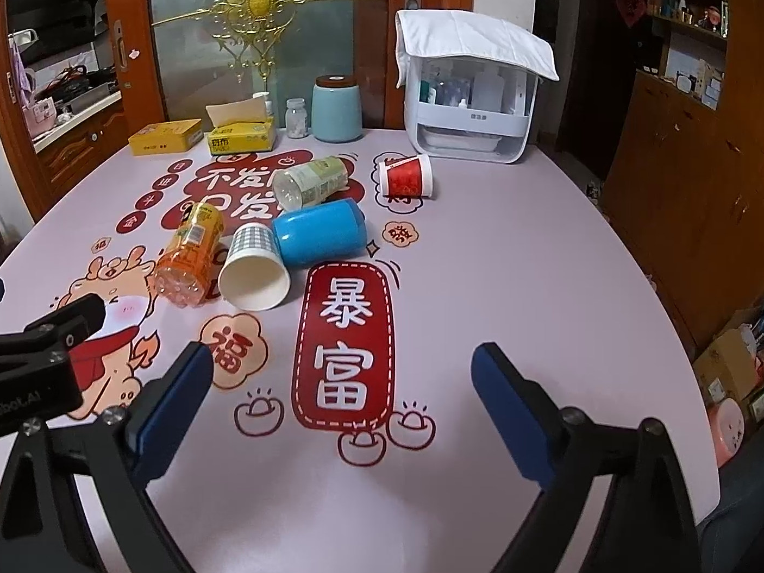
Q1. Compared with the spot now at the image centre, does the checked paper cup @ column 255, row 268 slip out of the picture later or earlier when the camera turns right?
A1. earlier

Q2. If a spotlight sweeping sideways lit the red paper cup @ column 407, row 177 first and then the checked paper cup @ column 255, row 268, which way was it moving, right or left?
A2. left

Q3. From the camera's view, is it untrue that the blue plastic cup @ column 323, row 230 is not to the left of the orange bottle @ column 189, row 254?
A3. no

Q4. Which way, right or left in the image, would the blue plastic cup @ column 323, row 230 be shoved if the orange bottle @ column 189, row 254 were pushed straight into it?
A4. right

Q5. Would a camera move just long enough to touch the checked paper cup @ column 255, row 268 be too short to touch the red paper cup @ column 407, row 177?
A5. yes

